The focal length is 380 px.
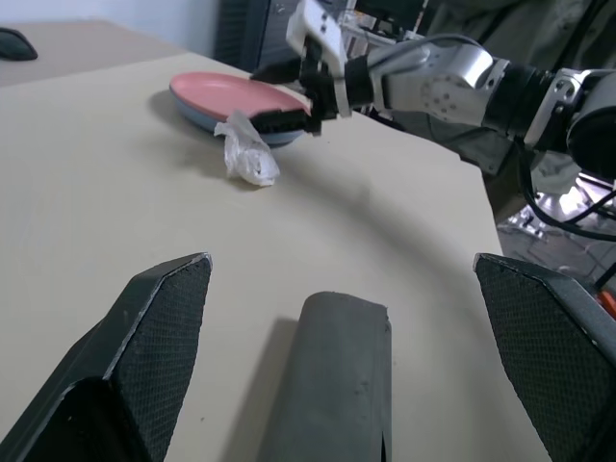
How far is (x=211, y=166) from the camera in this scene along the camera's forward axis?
0.413 metres

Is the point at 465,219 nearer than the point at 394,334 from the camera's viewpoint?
No

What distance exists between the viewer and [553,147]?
1.075 ft

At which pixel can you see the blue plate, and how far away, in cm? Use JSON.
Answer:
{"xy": [208, 119], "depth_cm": 45.7}

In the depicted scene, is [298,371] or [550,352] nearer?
[550,352]

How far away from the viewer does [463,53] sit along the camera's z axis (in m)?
0.339

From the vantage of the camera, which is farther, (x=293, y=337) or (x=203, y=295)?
(x=293, y=337)

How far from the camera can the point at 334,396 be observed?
19.2 centimetres

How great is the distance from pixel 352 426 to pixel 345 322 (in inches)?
2.59

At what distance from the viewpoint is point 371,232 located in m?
0.394

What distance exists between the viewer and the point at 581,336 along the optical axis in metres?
0.062

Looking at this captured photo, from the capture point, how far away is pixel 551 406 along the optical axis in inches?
2.73

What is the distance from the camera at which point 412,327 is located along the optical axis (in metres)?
0.297

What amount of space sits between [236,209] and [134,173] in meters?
0.104

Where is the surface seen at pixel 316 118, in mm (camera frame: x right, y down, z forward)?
(8, -122, 408)

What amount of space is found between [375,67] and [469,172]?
375 millimetres

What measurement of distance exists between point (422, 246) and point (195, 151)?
271 millimetres

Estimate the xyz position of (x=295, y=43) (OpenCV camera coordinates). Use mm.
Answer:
(-12, -171, 342)
